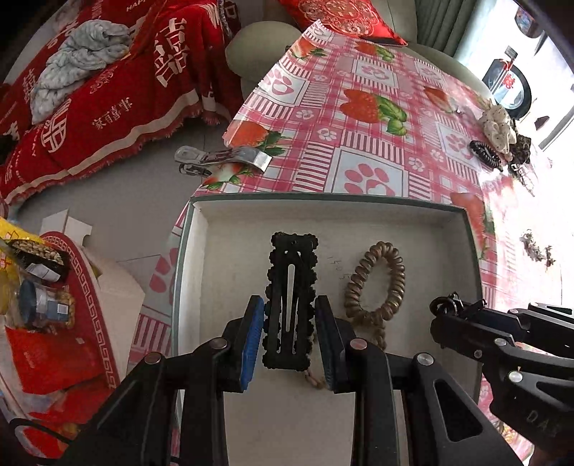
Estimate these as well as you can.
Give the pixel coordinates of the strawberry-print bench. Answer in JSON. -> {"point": [359, 143]}
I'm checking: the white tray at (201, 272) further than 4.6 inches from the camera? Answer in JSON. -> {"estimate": true}
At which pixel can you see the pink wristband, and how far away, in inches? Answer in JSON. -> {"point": null, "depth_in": null}
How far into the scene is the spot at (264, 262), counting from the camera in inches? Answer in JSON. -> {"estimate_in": 6.0}
